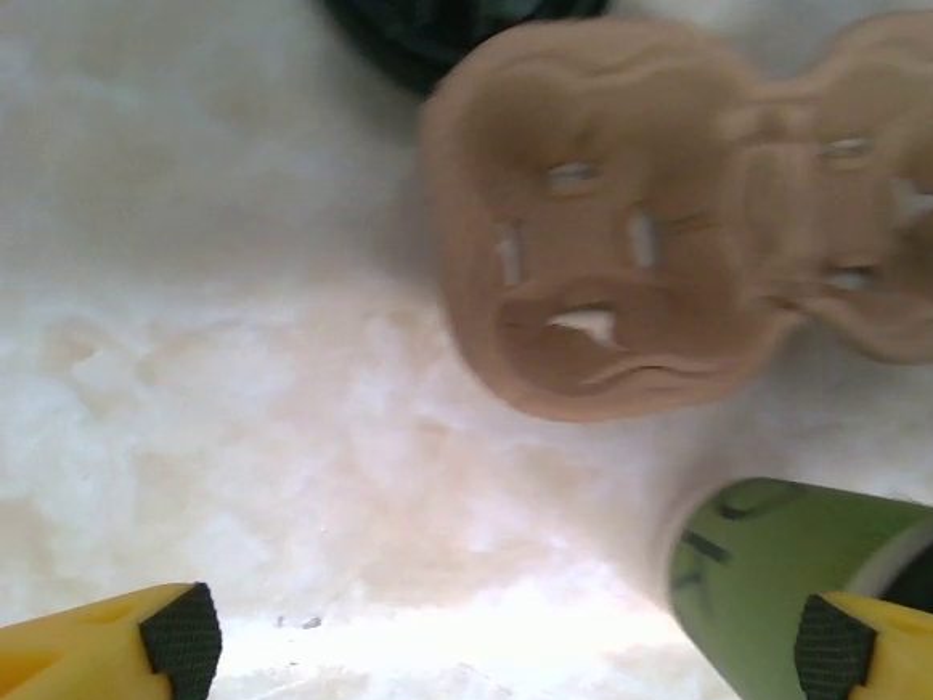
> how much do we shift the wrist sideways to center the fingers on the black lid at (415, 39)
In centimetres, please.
left 2.5 centimeters
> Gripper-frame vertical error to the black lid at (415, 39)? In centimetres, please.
up 8.3 centimeters
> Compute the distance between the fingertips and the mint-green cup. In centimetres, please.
about 10.6 centimeters
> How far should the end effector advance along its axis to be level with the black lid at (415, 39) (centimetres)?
about 12.4 centimeters
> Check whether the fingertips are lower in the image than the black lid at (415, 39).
yes
